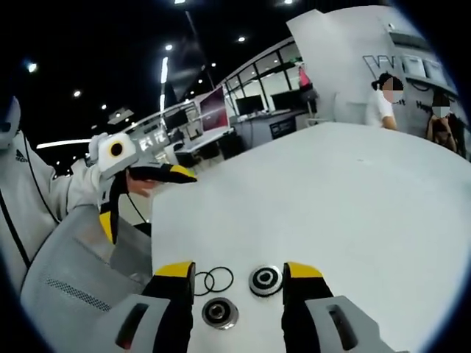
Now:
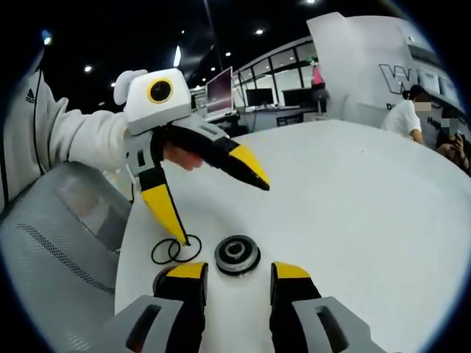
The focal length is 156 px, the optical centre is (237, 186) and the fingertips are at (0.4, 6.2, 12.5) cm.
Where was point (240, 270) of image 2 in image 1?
[270, 293]
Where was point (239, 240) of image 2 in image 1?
[267, 270]
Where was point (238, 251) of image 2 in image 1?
[268, 278]
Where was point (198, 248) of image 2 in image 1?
[230, 278]
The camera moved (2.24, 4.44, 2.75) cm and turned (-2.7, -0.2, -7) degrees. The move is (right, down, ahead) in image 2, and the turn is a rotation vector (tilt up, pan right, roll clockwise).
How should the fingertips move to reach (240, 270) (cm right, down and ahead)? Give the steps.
Same point in image 1: (270, 293)
Lens distortion: too large to triangulate
Estimated depth ≈ 12.2 cm
Right of the camera ≈ 0.3 cm
Down from the camera ≈ 7.3 cm
Offset = (right, down, depth) - fingertips = (0.3, 7.3, 12.2) - (0.4, 6.2, 12.5) = (-0.1, 1.1, -0.3) cm
Between the fingers? maybe
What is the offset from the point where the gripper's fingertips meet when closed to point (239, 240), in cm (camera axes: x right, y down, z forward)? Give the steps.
Same point in image 1: (267, 270)
Lens distortion: too large to triangulate
Estimated depth ≈ 14.5 cm
Right of the camera ≈ 0.2 cm
Down from the camera ≈ 5.3 cm
Offset = (right, down, depth) - fingertips = (0.2, 5.3, 14.5) - (0.4, 6.2, 12.5) = (-0.2, -0.9, 2.0) cm
Between the fingers? no
